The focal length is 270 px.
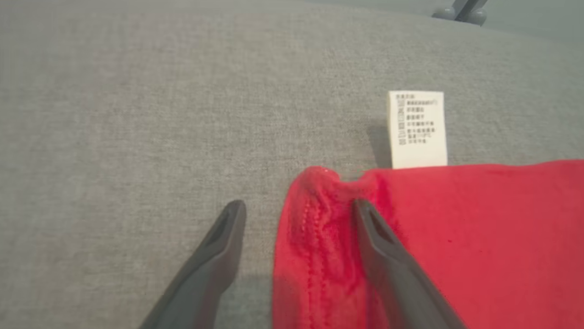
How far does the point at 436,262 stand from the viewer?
9.7cm

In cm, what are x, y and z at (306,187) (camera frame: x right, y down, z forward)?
(0.6, 0.9, 10.6)

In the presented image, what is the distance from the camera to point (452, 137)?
134 millimetres

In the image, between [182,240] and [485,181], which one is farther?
[485,181]

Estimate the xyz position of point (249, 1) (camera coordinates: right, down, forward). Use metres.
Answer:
(-0.026, -0.102, 0.178)

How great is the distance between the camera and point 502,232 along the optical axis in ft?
0.349

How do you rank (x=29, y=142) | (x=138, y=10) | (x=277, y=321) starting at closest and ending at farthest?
(x=277, y=321) → (x=29, y=142) → (x=138, y=10)

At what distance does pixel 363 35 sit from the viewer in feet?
0.569

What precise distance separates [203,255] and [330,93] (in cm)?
10.0

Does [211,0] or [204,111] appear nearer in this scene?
[204,111]

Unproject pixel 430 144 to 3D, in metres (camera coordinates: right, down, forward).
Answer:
(0.060, -0.008, 0.113)

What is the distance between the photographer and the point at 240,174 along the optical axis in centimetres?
10.9

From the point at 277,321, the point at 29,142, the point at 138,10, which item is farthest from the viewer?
the point at 138,10

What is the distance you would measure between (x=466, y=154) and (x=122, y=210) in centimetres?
15.2

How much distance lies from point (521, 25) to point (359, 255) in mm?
693

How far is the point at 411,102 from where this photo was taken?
0.111 metres

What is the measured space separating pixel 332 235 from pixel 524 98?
6.38 inches

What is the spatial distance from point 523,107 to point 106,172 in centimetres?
22.2

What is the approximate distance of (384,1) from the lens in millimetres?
461

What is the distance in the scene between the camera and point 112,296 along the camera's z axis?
3.19 inches

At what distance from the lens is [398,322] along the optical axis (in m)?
0.063

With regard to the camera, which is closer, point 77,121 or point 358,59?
point 77,121
